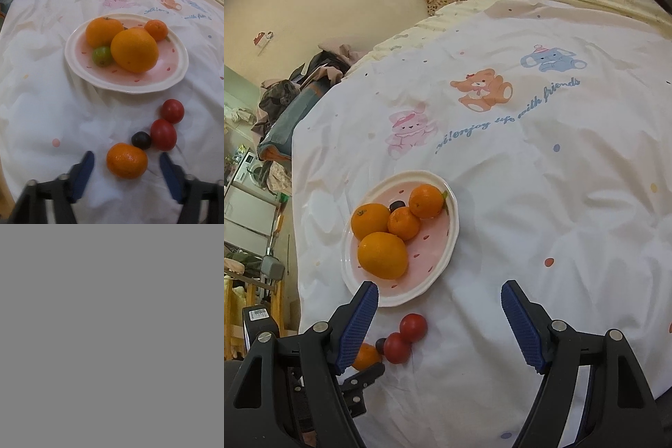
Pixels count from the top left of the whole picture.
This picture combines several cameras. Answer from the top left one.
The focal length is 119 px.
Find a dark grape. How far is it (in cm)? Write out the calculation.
Position in the image: (141, 140)
Edges: (132, 136), (151, 144)
Span in pixels = sqrt((151 - 132)**2 + (144 - 136)**2) = 21 px
Actual span ~ 2.4 cm
Depth = focal length * actual span / span in pixels = 119 * 2.4 / 21 = 13.6 cm
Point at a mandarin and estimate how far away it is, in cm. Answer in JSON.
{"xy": [127, 163], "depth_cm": 10.6}
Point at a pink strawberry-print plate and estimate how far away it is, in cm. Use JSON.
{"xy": [180, 63], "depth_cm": 15.5}
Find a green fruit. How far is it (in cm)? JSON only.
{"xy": [102, 56], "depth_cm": 14.1}
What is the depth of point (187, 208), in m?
0.05
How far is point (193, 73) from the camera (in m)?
0.17
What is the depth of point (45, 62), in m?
0.14
